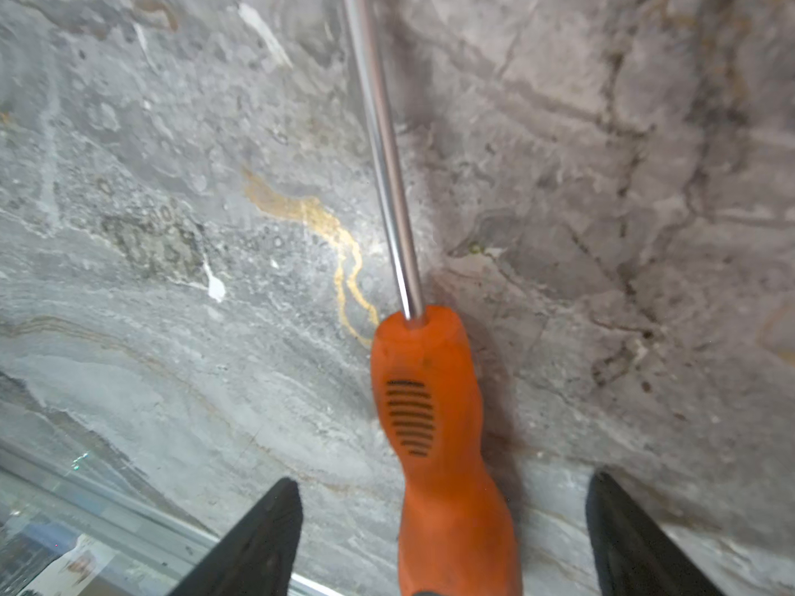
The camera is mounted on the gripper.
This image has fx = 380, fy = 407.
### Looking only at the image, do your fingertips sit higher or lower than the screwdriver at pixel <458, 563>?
In the image, the fingertips appear higher than the screwdriver at pixel <458, 563>.

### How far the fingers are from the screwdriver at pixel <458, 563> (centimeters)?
Looks like 1.4 centimeters.

